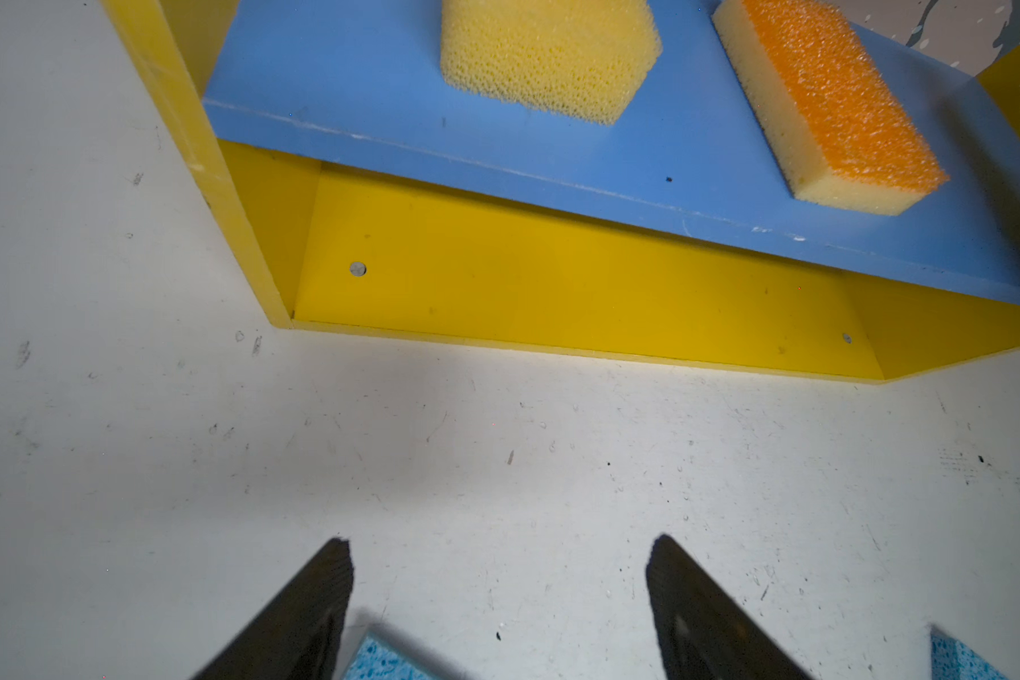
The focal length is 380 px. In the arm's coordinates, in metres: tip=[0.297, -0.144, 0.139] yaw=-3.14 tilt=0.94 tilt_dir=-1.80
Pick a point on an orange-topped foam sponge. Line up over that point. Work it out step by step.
Orange-topped foam sponge: pixel (855, 155)
Where the gripper would land: (424, 537)
Error right in the image ≈ 0.137 m
Error up in the image ≈ 0.131 m
Image right, in the arm's axes = (cos(yaw), sin(yaw)) = (cos(-3.14), sin(-3.14)) = (-1.000, -0.002)
Image up, in the arm's axes = (-sin(yaw), cos(yaw)) = (0.002, -1.000)
Move = error right × image right + error up × image up = 0.137 × (-1.000, -0.002) + 0.131 × (0.002, -1.000) = (-0.137, -0.131) m
Target = tip + move = (0.297, -0.144) + (-0.137, -0.131) = (0.160, -0.275) m
Length of the move = √((-0.137)² + (-0.131)²) = 0.190 m
Lined up before the move (within 0.02 m)? 0.190 ≥ 0.02, so no
